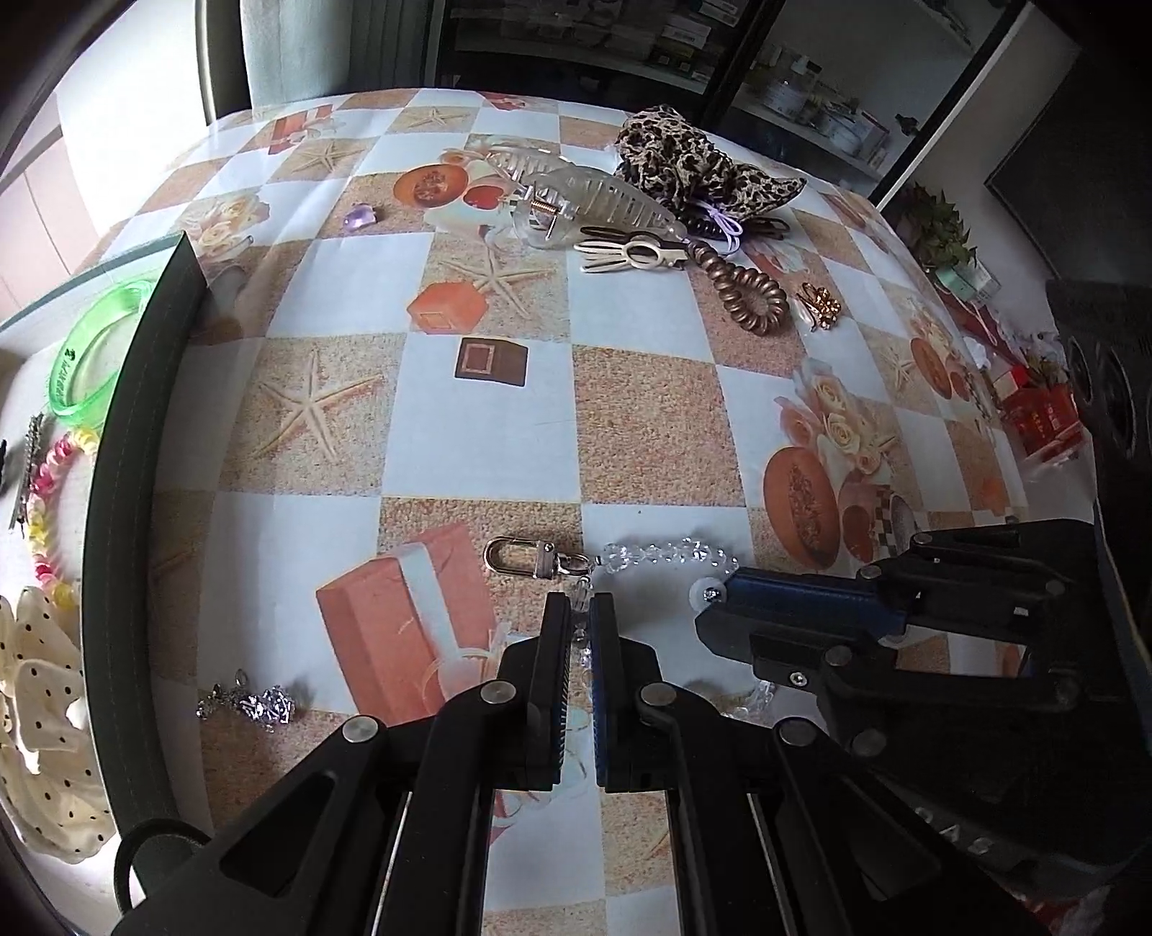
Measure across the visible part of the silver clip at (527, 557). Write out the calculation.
Physical size ≈ 3.3 cm
Edges: (483, 553), (591, 565)
Size in pixels = sqrt((591 - 483)^2 + (565 - 553)^2) = 109 px
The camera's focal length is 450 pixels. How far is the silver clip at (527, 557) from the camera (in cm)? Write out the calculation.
Distance from the camera = focal length * physical size / size in pixels = 450 * 3.3 / 109 = 13.6 cm
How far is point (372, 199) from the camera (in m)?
0.17
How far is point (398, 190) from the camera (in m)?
0.18
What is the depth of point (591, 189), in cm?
17.6
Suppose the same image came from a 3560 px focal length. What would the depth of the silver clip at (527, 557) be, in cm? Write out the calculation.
Distance from the camera = focal length * physical size / size in pixels = 3560 * 3.3 / 109 = 107.8 cm
